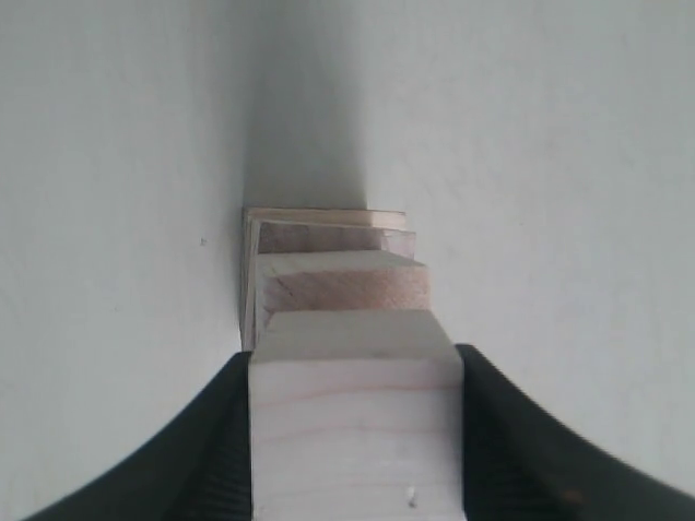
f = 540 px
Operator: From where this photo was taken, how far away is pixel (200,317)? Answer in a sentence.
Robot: The camera sees pixel (200,317) at a depth of 33 centimetres.
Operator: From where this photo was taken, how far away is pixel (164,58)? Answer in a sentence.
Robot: The camera sees pixel (164,58) at a depth of 31 centimetres.
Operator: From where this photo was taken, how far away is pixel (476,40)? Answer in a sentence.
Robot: The camera sees pixel (476,40) at a depth of 35 centimetres.
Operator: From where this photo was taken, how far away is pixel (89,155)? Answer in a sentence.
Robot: The camera sees pixel (89,155) at a depth of 31 centimetres.
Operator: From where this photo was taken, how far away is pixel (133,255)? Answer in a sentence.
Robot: The camera sees pixel (133,255) at a depth of 32 centimetres.
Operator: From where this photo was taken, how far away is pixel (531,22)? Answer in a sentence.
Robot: The camera sees pixel (531,22) at a depth of 36 centimetres.
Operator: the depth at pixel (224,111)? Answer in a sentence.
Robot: Measured from the camera, pixel (224,111) is 32 centimetres away.
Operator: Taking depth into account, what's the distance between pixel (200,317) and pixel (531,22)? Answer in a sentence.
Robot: Pixel (200,317) and pixel (531,22) are 29 centimetres apart.
